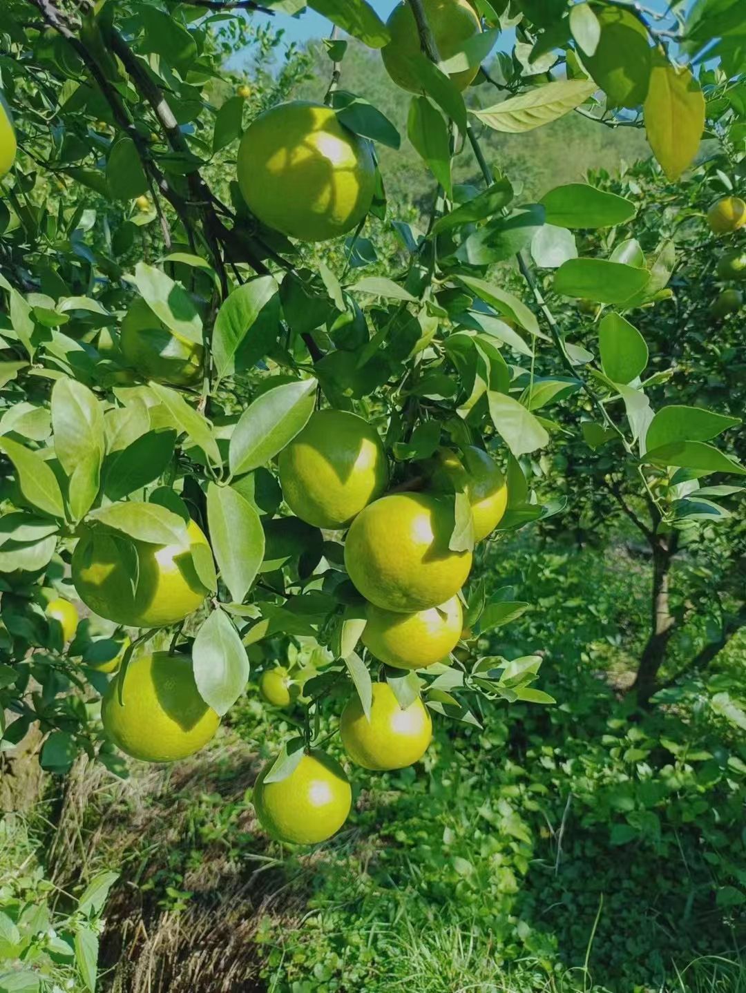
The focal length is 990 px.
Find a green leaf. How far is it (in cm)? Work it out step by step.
Pixel: (79, 442)
Endpoints: (72, 380), (85, 514)
Span in the image = sqrt((85 - 72)^2 + (514 - 380)^2) = 135 px
True span ≈ 7.0 cm
Depth = focal length * true span / span in the image = 990 * 7.0 / 135 = 51.3 cm
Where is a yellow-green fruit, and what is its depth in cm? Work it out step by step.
Pixel: (305, 172)
Endpoints: (254, 120), (356, 224)
Span in the image = sqrt((356 - 254)^2 + (224 - 120)^2) = 146 px
True span ≈ 8.2 cm
Depth = focal length * true span / span in the image = 990 * 8.2 / 146 = 55.6 cm
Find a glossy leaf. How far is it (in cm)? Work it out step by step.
Pixel: (220, 662)
Endpoints: (215, 610), (222, 716)
Span in the image = sqrt((222 - 215)^2 + (716 - 610)^2) = 106 px
True span ≈ 5.8 cm
Depth = focal length * true span / span in the image = 990 * 5.8 / 106 = 54.2 cm
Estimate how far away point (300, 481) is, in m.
0.564
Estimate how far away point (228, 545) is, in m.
0.515
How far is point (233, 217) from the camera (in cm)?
65.1
